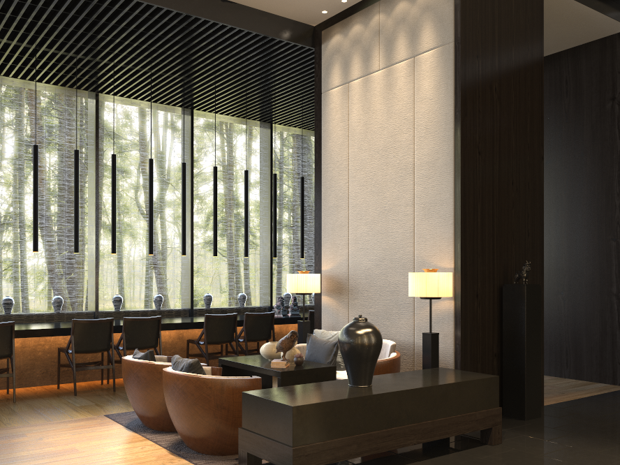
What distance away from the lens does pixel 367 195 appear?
6489mm

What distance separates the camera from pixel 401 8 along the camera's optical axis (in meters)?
6.23

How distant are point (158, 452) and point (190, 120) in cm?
648

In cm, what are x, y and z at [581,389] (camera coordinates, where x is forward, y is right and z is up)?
(700, 310, -179)

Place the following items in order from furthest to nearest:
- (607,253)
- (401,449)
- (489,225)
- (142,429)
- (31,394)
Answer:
(607,253) → (31,394) → (489,225) → (142,429) → (401,449)

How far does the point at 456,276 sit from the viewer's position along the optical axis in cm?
549

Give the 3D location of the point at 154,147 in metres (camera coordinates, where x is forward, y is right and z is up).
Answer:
(23.30, -5.81, 3.16)

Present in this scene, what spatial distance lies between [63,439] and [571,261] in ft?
20.5

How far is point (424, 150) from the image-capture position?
19.3 feet

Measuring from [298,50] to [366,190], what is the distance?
2.06 meters

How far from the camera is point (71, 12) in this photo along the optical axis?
6.33m

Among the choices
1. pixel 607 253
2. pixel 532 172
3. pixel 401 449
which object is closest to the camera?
pixel 401 449

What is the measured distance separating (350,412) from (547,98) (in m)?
6.04

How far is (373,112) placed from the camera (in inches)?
255

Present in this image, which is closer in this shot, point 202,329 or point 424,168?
point 424,168

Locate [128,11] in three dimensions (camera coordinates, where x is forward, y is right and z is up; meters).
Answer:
(6.46, -1.86, 2.25)

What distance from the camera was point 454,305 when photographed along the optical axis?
5.50m

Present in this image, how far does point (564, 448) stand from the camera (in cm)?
453

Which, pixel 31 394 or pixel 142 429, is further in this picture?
pixel 31 394

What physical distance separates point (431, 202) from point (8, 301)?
580cm

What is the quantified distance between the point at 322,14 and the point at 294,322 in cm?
420

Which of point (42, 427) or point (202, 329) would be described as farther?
point (202, 329)

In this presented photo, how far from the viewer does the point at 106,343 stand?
6.88 meters
